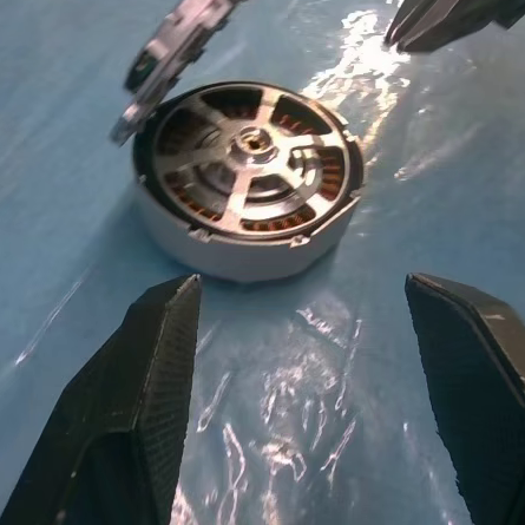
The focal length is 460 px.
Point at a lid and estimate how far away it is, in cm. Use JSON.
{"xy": [192, 32], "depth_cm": 13.1}
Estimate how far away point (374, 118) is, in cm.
26.2
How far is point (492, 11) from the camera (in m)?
0.173
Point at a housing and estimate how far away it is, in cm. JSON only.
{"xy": [248, 245], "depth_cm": 16.4}
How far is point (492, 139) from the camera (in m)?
0.267
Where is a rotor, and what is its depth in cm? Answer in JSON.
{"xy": [250, 174], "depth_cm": 17.7}
